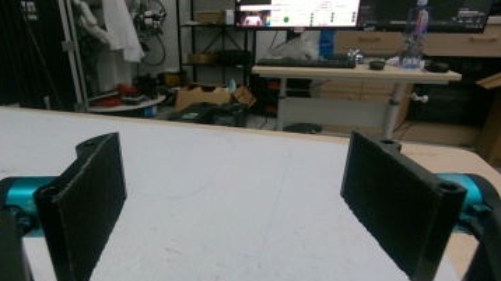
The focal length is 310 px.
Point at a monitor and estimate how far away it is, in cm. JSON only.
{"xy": [260, 14], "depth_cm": 160.8}
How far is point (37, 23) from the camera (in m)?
1.699
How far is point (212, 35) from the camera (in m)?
3.332
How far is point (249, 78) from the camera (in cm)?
299.8
